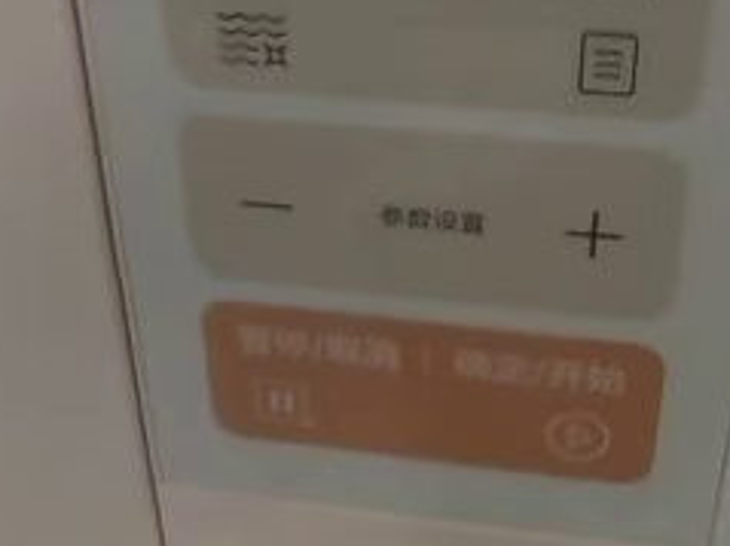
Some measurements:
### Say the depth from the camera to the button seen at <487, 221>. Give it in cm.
13.9

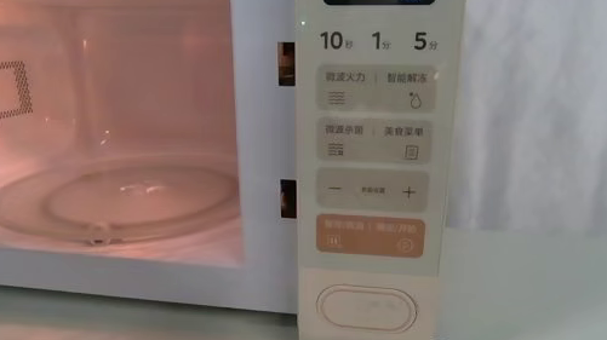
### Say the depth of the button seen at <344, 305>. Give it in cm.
27.8

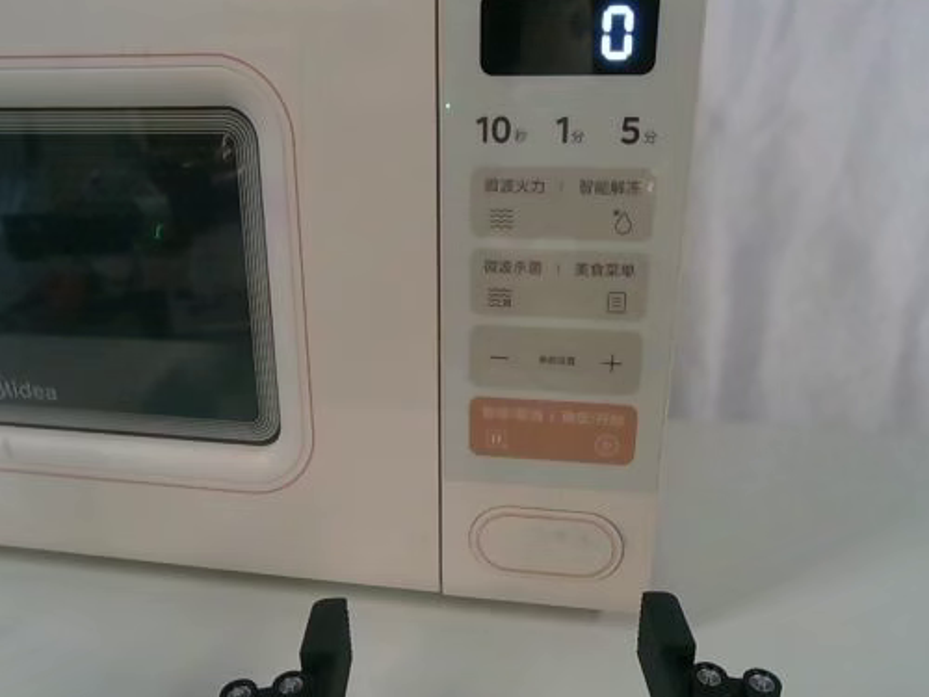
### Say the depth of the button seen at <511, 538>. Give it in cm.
27.8

